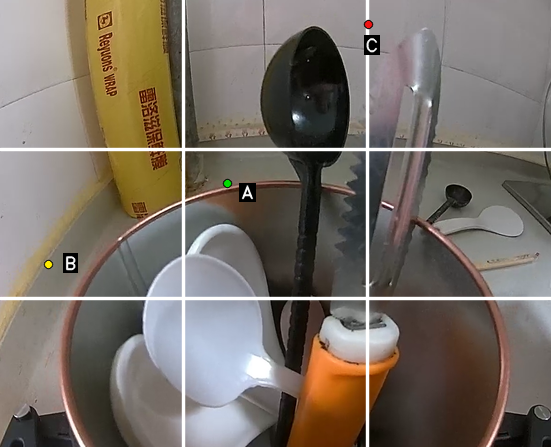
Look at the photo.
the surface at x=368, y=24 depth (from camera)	35.8 cm.
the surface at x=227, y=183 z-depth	39.7 cm.
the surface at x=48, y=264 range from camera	19.5 cm.
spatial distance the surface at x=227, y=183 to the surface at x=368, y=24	33.7 cm.
